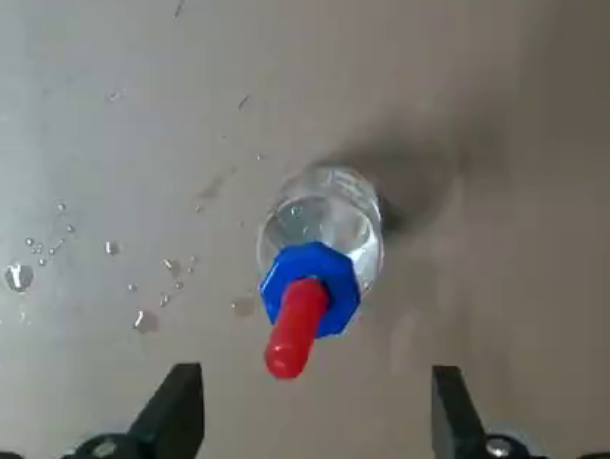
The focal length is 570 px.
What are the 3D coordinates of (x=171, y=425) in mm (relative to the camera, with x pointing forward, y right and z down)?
(127, -28, 41)

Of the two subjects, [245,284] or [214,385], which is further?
[214,385]

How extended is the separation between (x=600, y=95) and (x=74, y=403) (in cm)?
34.3

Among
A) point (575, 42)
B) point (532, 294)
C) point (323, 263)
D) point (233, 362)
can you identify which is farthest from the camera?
point (233, 362)

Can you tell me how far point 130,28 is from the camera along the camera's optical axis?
0.932 feet

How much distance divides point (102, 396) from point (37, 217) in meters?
0.113

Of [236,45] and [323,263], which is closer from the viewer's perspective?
[323,263]

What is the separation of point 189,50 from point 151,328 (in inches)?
6.18

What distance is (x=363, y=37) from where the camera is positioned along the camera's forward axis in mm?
275

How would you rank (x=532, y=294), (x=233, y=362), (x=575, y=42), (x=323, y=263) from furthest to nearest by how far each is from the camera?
(x=233, y=362)
(x=532, y=294)
(x=575, y=42)
(x=323, y=263)

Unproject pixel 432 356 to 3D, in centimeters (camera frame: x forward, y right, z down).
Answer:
(32.8, 7.3, 7.2)

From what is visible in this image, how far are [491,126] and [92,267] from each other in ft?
0.753

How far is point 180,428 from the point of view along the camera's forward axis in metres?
0.134

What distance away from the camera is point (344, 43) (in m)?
0.277

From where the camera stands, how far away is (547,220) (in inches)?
11.69

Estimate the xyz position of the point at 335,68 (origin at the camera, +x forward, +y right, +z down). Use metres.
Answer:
(0.281, 0.015, -0.081)

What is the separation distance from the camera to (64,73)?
294 millimetres

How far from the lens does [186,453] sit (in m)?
0.139

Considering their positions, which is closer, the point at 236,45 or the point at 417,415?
the point at 236,45

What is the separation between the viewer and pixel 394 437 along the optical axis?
34.8cm

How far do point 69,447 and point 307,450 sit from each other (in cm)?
14.4

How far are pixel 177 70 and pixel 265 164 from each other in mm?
65

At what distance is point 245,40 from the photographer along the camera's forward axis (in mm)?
281
